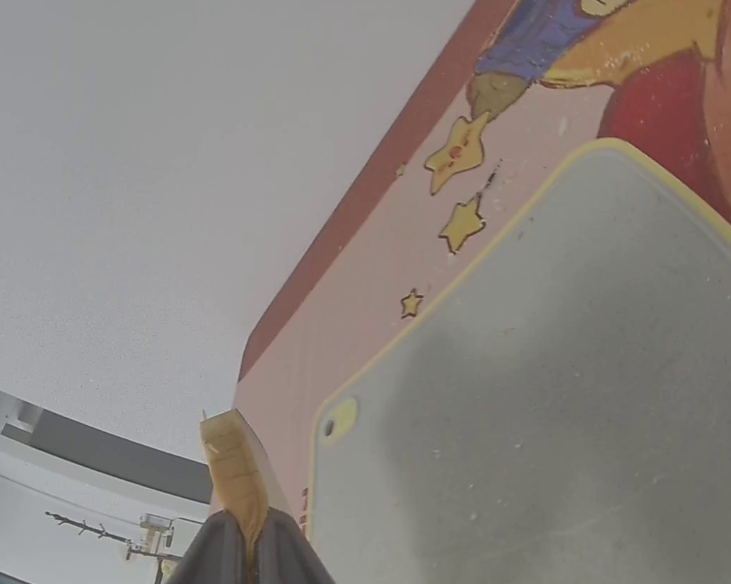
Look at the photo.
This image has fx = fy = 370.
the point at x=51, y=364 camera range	75.8 centimetres
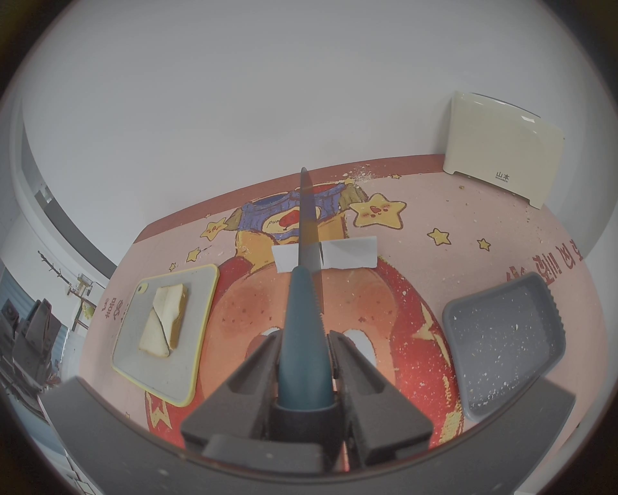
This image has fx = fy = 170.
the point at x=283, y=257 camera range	18.9 centimetres
